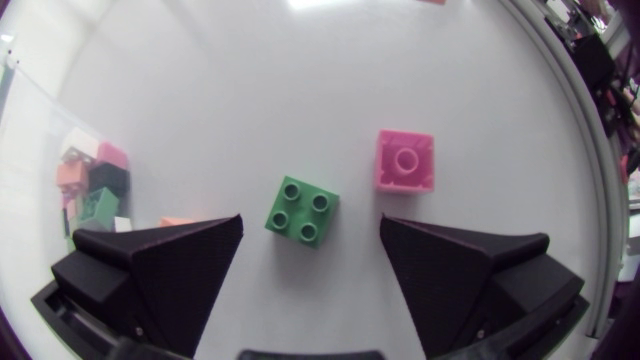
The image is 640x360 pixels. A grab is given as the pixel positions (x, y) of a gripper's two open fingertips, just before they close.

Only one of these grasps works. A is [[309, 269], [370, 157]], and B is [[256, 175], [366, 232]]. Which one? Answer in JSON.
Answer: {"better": "B", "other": "blocked"}

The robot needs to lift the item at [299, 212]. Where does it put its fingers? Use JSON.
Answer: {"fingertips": [[265, 196], [348, 229]]}

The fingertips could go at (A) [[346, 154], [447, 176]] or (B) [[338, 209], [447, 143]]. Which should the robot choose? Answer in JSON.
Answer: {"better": "A", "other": "blocked"}

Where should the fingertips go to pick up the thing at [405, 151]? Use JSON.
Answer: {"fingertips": [[354, 163], [440, 172]]}

